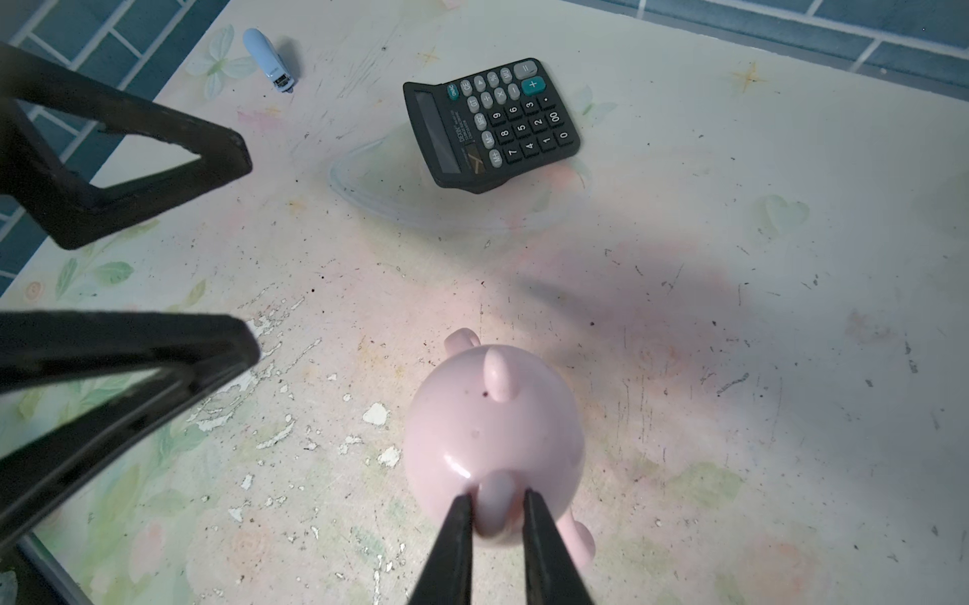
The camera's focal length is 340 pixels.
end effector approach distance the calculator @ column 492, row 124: 12.0 inches
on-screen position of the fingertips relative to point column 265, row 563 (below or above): above
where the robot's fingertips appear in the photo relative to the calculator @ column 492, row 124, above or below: below
